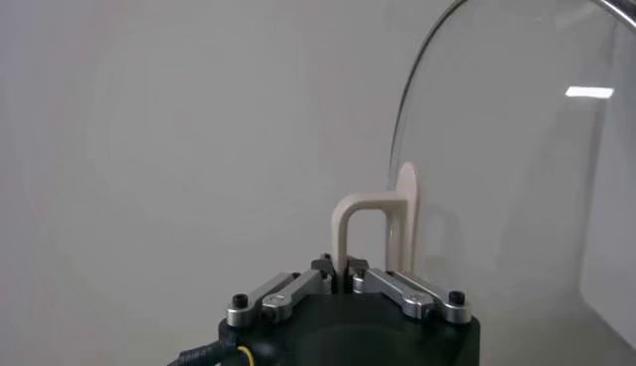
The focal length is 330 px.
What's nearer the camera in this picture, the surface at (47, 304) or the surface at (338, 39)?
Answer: The surface at (338, 39), by the look of it.
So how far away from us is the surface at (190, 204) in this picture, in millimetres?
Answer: I'd say 661 millimetres.
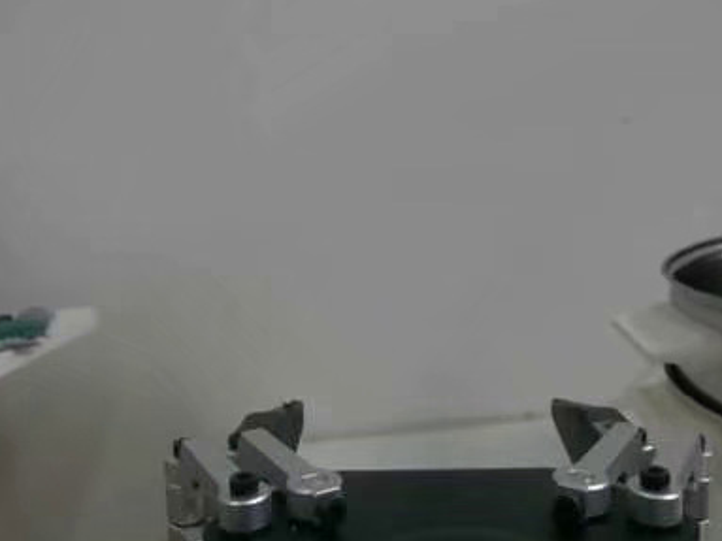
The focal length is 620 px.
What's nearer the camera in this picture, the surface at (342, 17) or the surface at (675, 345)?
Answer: The surface at (675, 345), by the look of it.
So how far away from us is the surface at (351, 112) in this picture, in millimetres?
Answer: I'd say 671 millimetres.
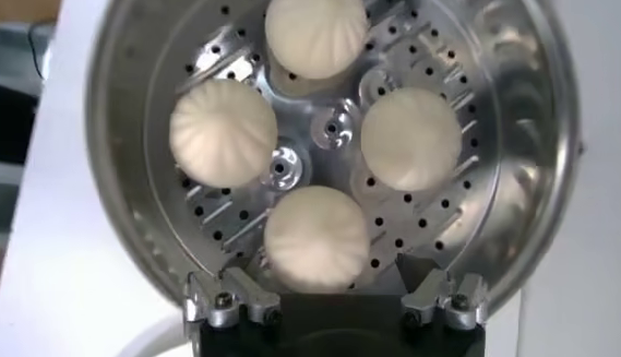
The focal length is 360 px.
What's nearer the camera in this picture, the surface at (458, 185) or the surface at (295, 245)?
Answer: The surface at (295, 245), by the look of it.
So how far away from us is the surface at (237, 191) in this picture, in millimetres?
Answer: I'd say 270 millimetres.
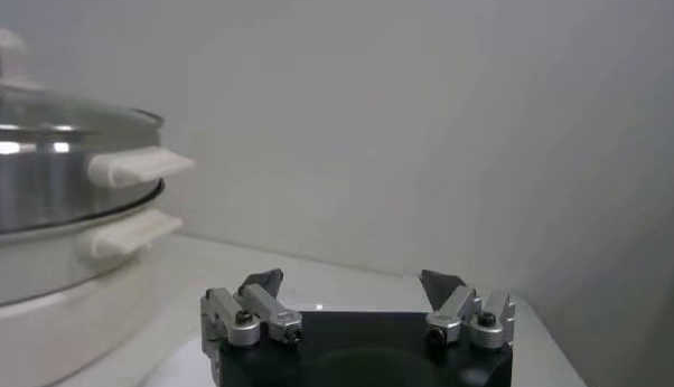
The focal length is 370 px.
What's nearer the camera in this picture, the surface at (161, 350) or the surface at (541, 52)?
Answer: The surface at (161, 350), by the look of it.
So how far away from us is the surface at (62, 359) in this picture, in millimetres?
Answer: I'd say 302 millimetres.
